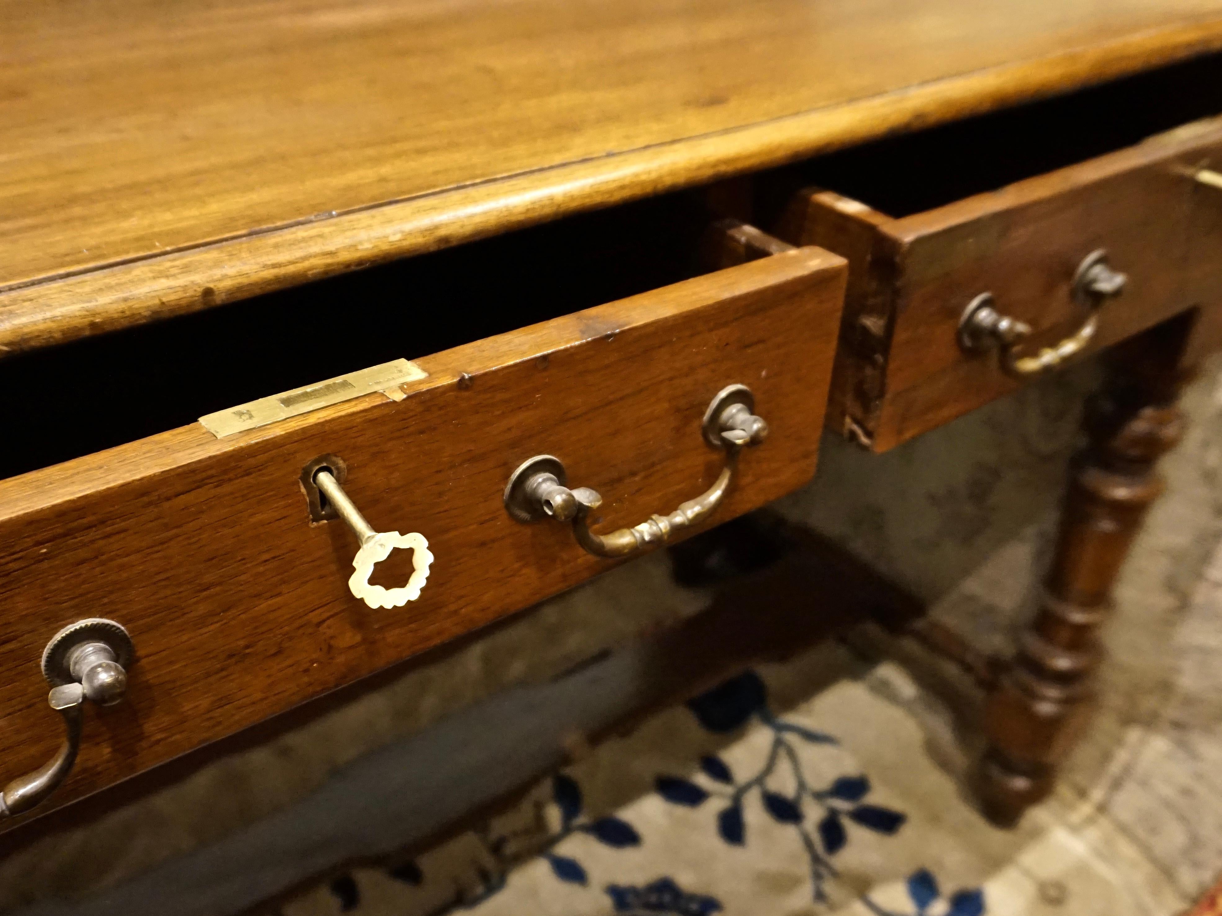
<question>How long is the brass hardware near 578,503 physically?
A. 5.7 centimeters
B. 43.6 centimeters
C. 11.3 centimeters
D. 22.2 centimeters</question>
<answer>C</answer>
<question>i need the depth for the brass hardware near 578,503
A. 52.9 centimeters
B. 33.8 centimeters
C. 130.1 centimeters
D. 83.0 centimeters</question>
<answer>A</answer>
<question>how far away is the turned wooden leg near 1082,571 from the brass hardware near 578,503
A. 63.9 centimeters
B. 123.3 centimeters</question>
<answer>A</answer>
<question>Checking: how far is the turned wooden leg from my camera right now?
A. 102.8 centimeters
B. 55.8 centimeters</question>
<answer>A</answer>
